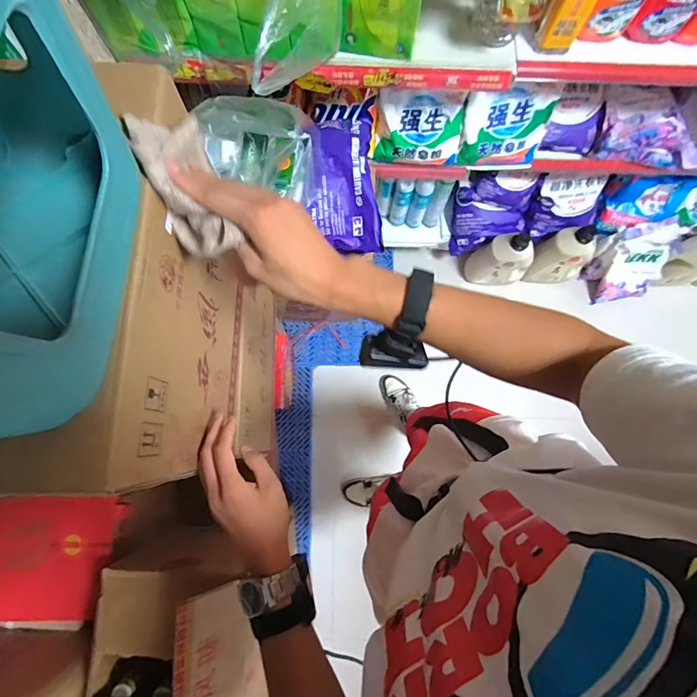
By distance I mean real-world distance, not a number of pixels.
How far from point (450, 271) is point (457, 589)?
1555mm

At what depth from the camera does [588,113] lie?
115.7 centimetres

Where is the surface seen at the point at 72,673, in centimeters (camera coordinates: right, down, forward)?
(-39.8, 46.8, 56.3)

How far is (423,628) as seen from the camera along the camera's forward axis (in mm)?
325

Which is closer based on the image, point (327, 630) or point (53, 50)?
point (53, 50)

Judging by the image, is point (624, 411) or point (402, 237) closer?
point (624, 411)

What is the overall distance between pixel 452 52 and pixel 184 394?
40.51 inches

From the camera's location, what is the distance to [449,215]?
1543mm

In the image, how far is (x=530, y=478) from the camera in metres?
0.351

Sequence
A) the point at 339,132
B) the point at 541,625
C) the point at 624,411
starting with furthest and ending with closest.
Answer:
the point at 339,132 → the point at 624,411 → the point at 541,625

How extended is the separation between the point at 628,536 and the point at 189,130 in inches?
17.69

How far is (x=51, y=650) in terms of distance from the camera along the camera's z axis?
62.6cm

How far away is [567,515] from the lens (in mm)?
266

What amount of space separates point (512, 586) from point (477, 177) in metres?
1.444

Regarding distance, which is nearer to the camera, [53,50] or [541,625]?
[53,50]

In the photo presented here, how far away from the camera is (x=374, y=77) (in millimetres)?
881

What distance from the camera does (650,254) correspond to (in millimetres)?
1563

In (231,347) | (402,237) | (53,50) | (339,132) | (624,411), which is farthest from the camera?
(402,237)

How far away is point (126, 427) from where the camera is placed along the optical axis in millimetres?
300

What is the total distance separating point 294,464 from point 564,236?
130.4 cm

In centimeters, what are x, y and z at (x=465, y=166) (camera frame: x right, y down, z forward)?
(35.7, -55.5, 119.3)

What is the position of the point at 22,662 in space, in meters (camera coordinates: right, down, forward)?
(-0.490, 0.472, 0.587)

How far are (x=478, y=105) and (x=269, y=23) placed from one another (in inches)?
25.52
